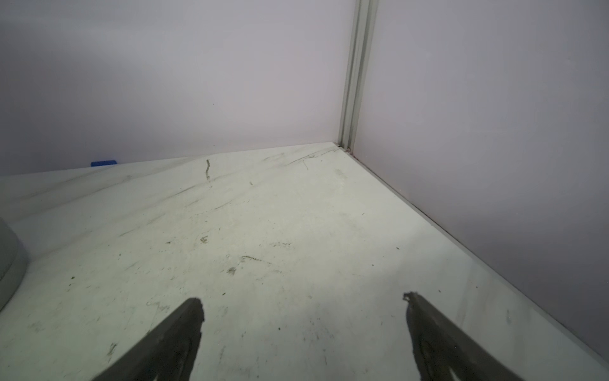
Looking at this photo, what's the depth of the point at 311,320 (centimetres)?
18
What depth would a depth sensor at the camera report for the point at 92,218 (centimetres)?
26
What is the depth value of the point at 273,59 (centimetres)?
42
